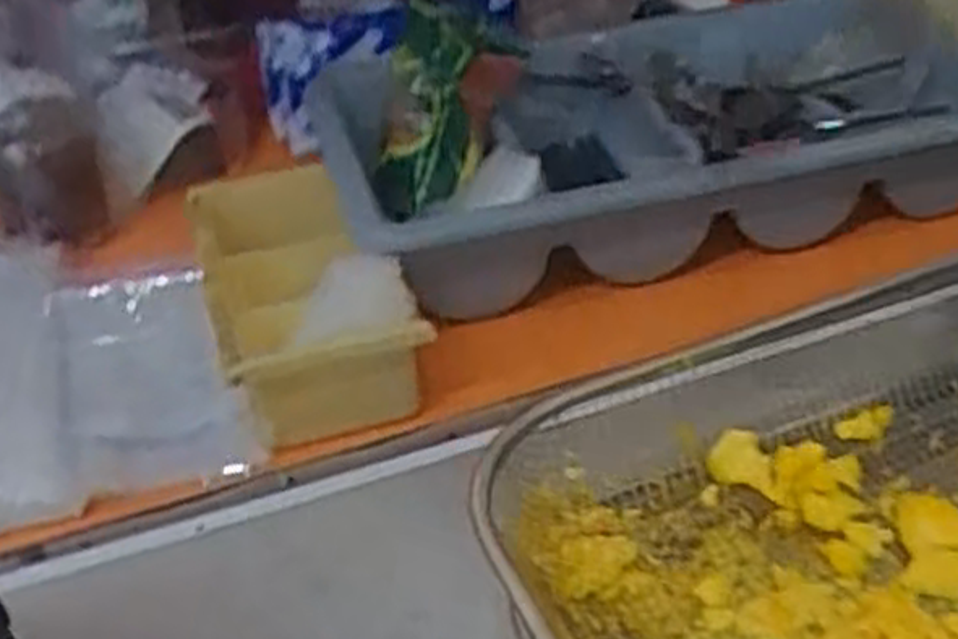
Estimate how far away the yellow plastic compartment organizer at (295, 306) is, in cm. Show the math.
Edges: (283, 168), (350, 432)
Physical size ≈ 17.7 cm
Size in the image = sqrt((350 - 283)^2 + (432 - 168)^2) = 272 px
Focal length ≈ 1200 px
Distance from the camera = focal length * physical size / size in the image = 1200 * 17.7 / 272 = 78.1 cm
